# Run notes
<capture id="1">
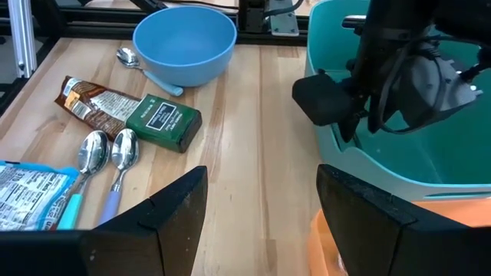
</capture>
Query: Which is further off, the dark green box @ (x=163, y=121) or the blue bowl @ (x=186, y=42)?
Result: blue bowl
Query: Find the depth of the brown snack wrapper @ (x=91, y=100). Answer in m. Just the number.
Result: 0.348
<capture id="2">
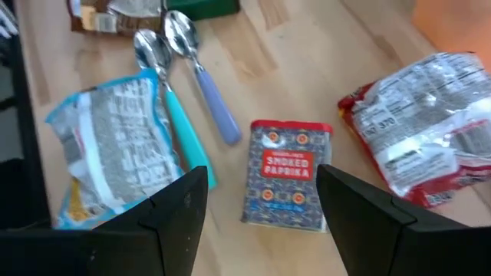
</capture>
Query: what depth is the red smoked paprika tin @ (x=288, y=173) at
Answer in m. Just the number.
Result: 0.188
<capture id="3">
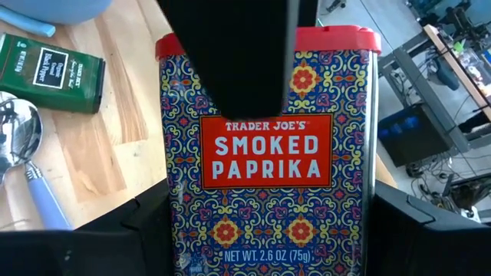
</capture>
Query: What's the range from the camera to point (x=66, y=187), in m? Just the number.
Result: 0.227
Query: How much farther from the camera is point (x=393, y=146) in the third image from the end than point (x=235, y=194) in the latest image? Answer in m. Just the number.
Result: 0.274
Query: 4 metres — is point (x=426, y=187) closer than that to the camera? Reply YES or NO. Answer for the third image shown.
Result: YES
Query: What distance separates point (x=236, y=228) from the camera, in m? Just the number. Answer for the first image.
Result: 0.279
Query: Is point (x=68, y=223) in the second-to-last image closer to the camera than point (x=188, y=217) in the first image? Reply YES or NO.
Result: NO
